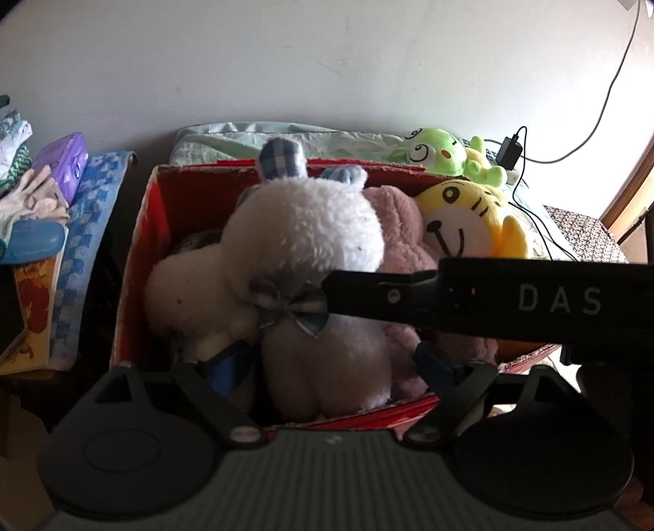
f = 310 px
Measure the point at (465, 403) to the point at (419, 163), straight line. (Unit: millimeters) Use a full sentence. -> The 3D distance between the point at (465, 403) and the point at (419, 163) comes to 464 millimeters.
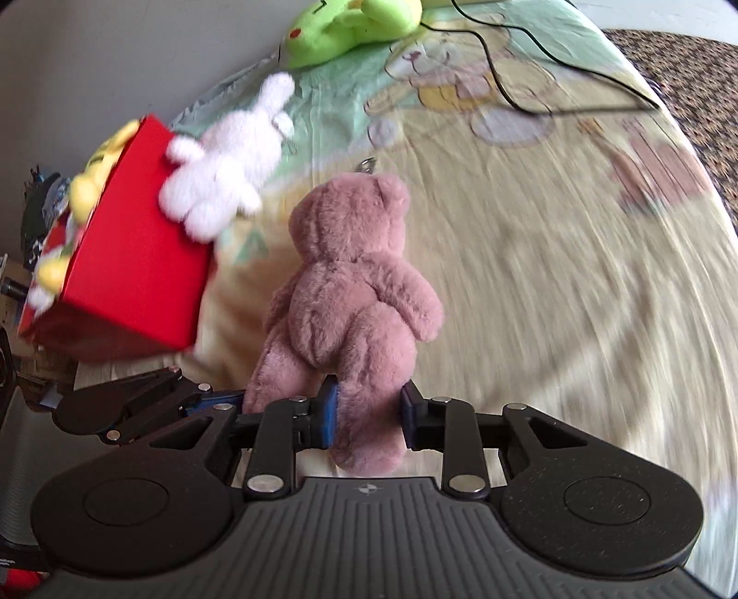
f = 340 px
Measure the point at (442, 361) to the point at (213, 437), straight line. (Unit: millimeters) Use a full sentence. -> The 3D distance between the point at (442, 361) and the point at (213, 437) comes to 130 millimeters.
